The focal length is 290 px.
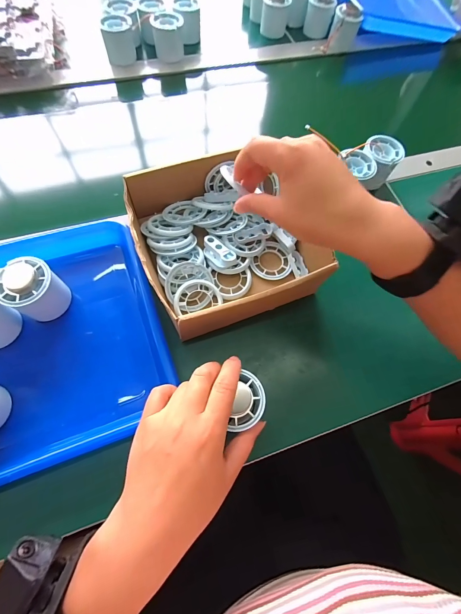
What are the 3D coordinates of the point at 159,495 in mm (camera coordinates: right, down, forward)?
(-49, 131, 201)

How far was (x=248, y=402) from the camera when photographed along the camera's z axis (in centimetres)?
26.6

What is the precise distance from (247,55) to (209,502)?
2.730 feet

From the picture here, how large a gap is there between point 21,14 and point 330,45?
55.4 cm

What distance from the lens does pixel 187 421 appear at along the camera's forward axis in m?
0.226

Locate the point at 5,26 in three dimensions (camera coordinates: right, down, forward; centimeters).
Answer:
(-35.7, -44.6, 46.1)

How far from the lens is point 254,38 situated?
2.081ft

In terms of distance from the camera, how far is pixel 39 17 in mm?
484

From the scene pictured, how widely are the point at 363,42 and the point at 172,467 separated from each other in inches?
32.25

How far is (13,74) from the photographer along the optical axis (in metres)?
0.473

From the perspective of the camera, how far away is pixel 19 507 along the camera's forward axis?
0.459 metres

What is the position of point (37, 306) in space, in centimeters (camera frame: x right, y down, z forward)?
(-20.5, -0.1, 30.8)

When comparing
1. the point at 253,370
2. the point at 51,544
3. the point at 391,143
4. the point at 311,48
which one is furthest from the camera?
the point at 311,48

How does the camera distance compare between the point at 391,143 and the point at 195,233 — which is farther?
the point at 391,143

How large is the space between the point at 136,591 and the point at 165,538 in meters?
0.037

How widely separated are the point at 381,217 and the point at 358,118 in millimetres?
746

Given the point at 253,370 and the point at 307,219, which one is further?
the point at 253,370

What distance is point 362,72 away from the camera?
663 mm

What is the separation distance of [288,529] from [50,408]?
406mm

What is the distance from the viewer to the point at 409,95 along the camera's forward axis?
30.78 inches

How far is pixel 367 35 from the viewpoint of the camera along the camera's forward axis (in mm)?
580

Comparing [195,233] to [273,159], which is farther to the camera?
[195,233]

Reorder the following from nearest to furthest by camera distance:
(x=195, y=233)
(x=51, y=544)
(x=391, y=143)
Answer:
(x=51, y=544) → (x=195, y=233) → (x=391, y=143)
